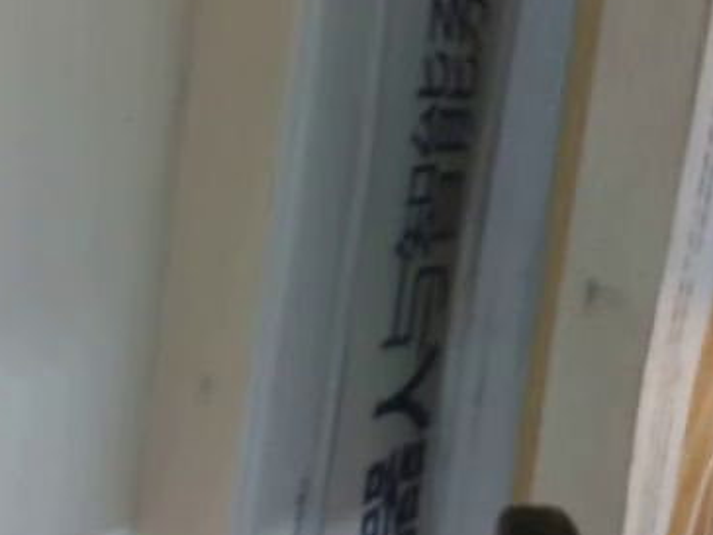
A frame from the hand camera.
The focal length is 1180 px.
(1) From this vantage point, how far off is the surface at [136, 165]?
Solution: 224 mm
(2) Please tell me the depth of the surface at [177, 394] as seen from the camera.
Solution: 230 mm
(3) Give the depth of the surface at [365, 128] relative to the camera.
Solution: 206 mm
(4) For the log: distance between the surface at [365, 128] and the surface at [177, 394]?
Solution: 65 mm
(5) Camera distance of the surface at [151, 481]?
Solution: 235 mm
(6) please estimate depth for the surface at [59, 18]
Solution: 204 mm
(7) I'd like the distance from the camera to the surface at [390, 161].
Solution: 213 mm
